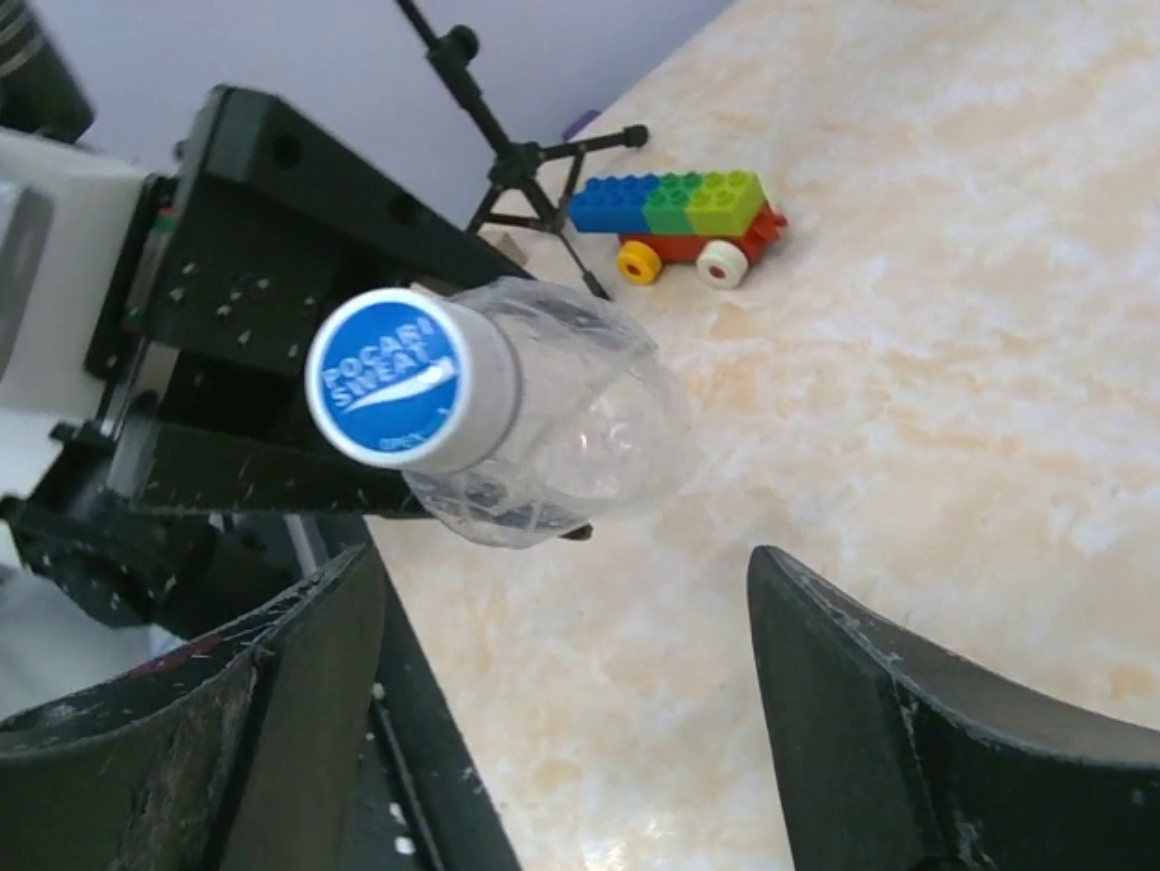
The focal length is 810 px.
If the cap @ [411, 366] is ranked as more distant from the camera than the toy brick car, is that ranking wrong or correct?
Wrong

Of the toy brick car and the cap @ [411, 366], is the cap @ [411, 366] the one that isn't nearer the camera?
No

If the arm picks up objects in order from the left of the image to the right, which does it grab first, the cap @ [411, 366] or the toy brick car?
The cap

Which direction, left or right from the camera's perspective, does the toy brick car travel if someone pushes it directly toward the cap @ [411, 366]?
Left

